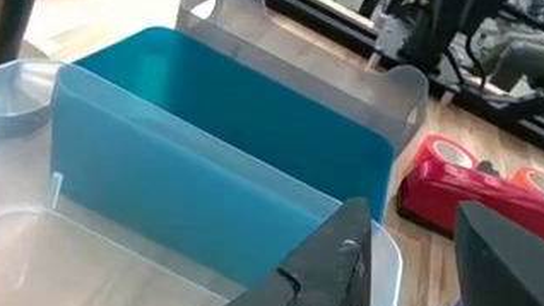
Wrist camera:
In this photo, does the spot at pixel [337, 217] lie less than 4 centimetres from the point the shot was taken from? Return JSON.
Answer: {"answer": false}
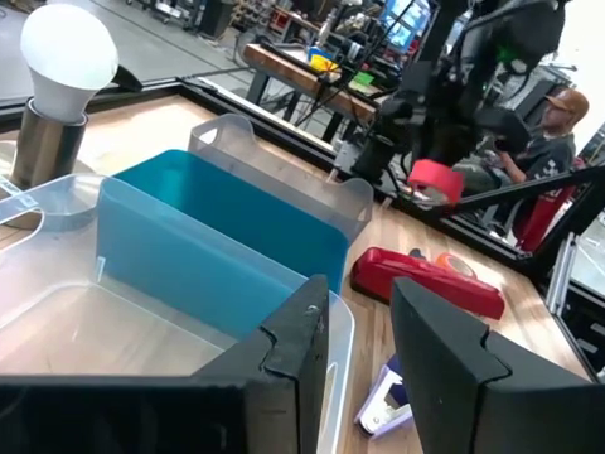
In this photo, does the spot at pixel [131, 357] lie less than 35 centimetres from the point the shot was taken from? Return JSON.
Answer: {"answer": true}
